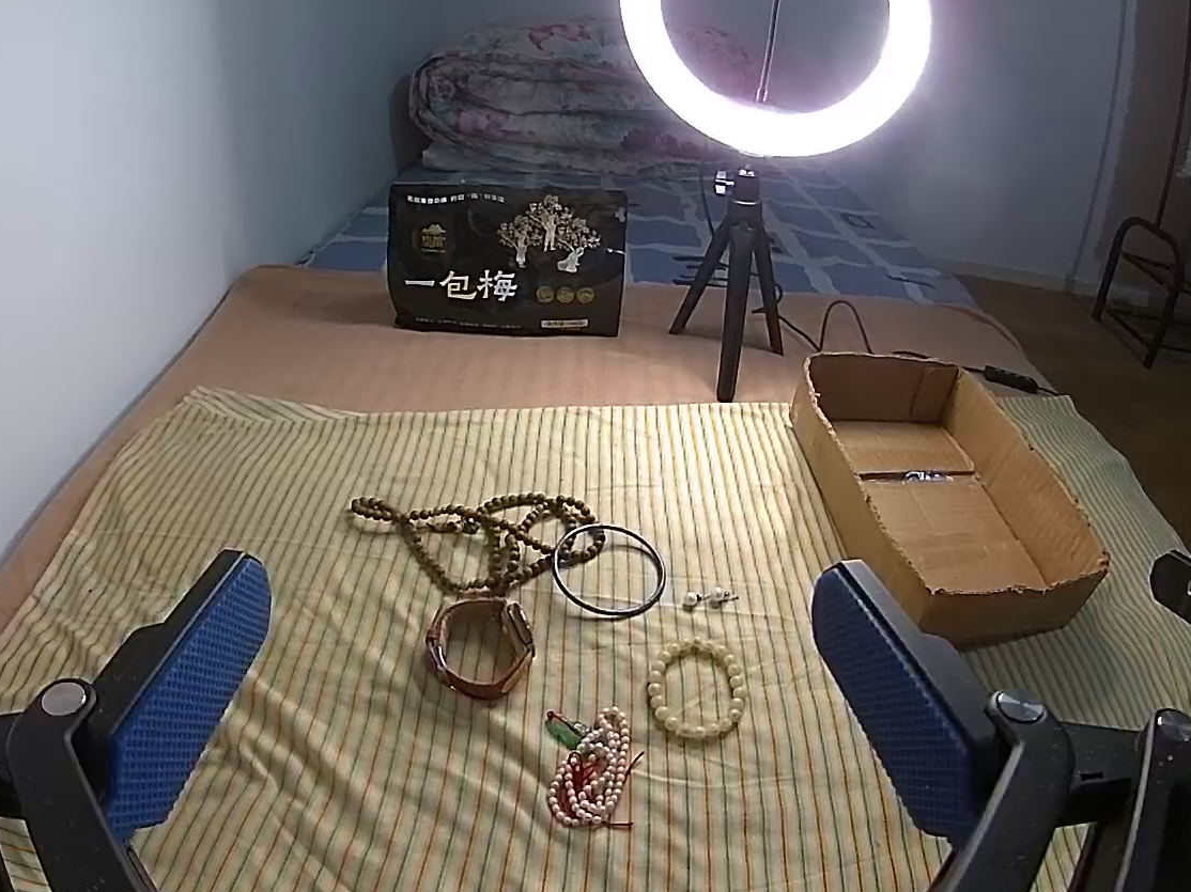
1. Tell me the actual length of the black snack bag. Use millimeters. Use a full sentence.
The true length of the black snack bag, not its pixel size, is 231 mm.
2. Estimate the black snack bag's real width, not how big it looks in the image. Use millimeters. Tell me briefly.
Measured across, the black snack bag comes to 145 mm.
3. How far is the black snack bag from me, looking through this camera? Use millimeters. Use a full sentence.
From the lens, the black snack bag is about 636 mm away.
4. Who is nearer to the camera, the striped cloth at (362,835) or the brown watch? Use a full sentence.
Between the striped cloth at (362,835) and the brown watch, the lens is nearest to the striped cloth.
